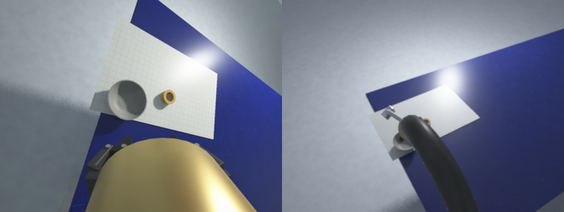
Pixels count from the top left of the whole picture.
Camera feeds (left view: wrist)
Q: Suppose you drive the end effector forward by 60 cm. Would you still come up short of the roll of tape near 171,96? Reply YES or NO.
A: NO
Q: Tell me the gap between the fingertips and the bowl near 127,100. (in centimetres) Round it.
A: 21 cm
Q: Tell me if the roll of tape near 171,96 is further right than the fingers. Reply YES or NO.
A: YES
